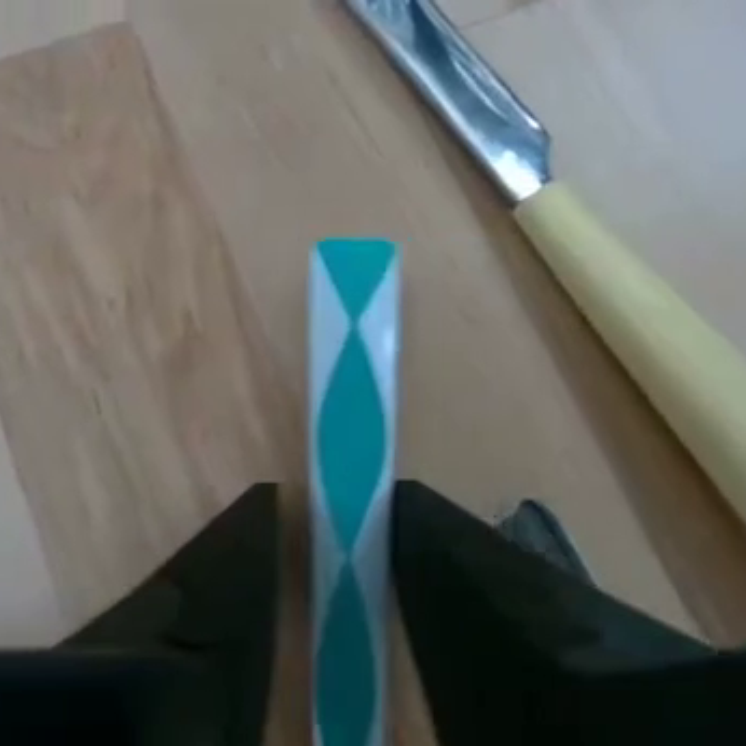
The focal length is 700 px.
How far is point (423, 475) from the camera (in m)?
0.114
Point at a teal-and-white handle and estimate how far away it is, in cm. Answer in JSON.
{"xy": [352, 287], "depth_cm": 9.9}
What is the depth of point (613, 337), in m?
0.116
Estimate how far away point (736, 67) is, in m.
0.138
